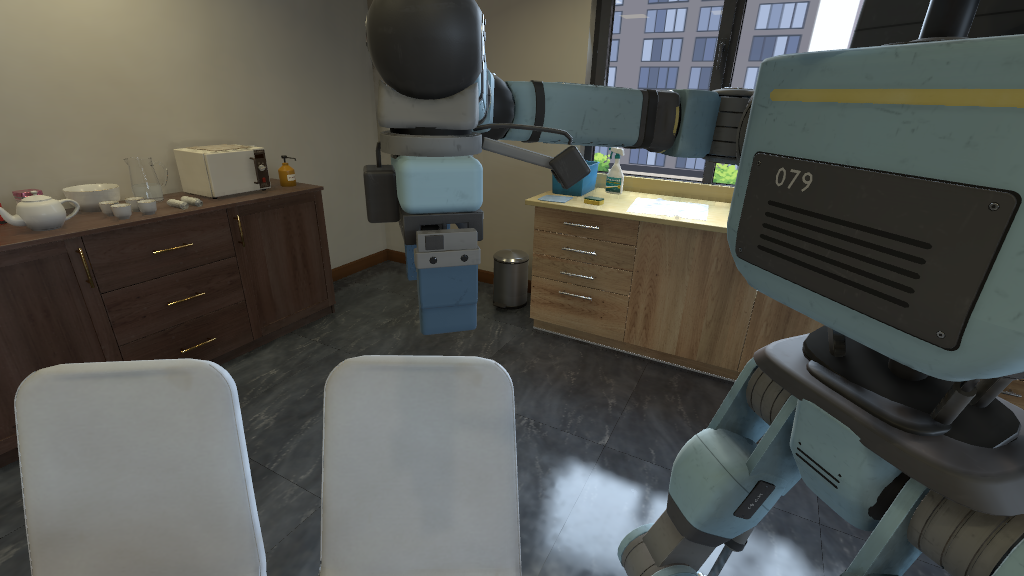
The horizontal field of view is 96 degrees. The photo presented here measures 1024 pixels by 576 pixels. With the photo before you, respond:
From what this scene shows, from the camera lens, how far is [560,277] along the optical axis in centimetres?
273.3

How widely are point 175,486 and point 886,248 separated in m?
1.180

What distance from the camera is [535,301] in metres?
2.871

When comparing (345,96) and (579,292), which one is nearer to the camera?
(579,292)

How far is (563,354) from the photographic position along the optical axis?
2.727m

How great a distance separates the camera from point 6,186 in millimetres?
1981

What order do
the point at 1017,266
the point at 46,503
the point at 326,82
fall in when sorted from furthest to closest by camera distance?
the point at 326,82
the point at 46,503
the point at 1017,266

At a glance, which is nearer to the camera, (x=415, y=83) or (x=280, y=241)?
(x=415, y=83)

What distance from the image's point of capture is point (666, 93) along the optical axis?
703 millimetres

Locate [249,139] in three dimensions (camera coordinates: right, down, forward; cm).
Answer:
(-160.5, -90.8, 285.6)

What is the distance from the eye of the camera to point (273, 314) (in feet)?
8.940

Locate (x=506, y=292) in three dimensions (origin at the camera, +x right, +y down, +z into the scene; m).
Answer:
(-0.038, 0.031, 3.225)

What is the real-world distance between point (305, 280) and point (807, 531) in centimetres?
277.1

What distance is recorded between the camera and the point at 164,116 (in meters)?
2.437

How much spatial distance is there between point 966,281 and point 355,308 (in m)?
3.180

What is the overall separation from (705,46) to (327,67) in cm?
262.6

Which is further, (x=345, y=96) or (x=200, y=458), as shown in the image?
(x=345, y=96)

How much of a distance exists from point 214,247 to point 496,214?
1.821 m

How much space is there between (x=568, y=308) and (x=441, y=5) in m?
2.551

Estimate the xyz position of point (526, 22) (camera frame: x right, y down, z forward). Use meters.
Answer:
(0.091, -1.659, 2.919)

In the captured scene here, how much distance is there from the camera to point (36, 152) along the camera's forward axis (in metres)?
2.040

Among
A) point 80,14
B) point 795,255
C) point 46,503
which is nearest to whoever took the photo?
point 795,255

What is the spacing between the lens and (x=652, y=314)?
253.6 cm
